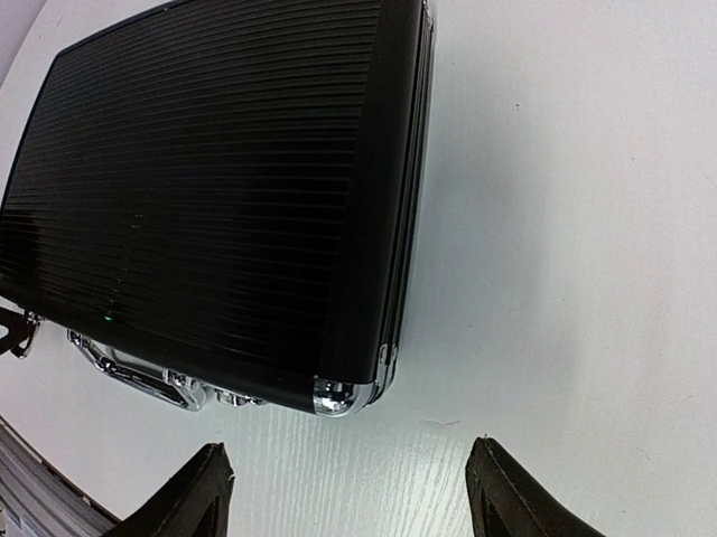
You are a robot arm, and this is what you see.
The camera is separated from the spot at pixel column 180, row 269 by 14.0 centimetres.
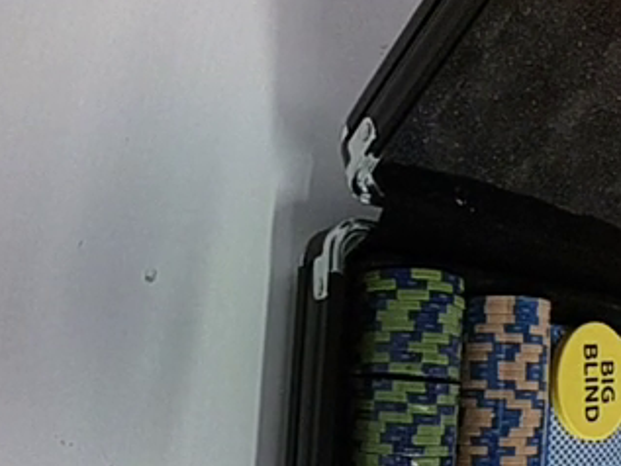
The camera is separated from the spot at pixel column 435, row 102 by 20.4 centimetres.
